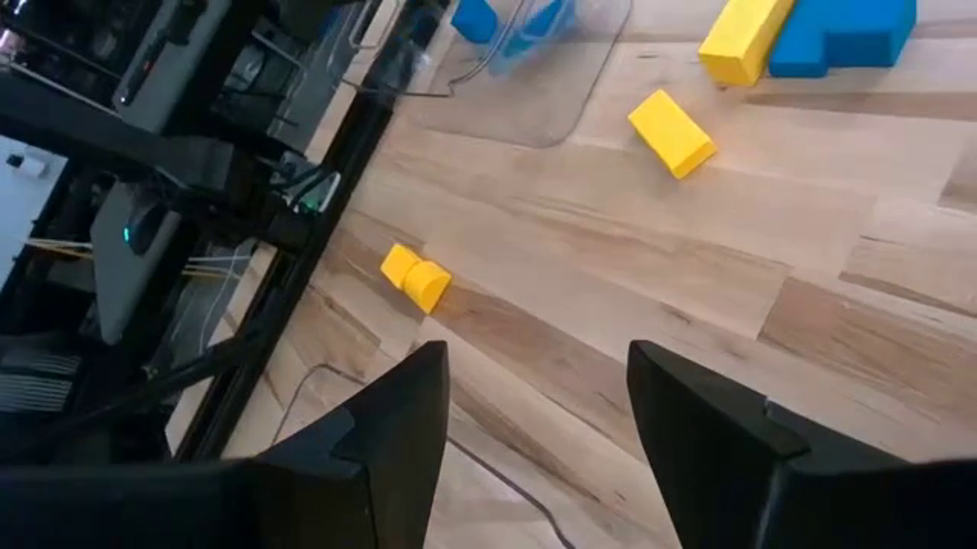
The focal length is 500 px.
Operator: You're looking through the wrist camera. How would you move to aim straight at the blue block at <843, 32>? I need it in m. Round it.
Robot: 0.17 m right and 0.08 m up
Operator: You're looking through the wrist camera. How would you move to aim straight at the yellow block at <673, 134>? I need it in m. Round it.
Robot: 0.10 m right and 0.03 m up
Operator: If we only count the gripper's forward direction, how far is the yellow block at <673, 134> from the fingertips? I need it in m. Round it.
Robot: 0.23 m
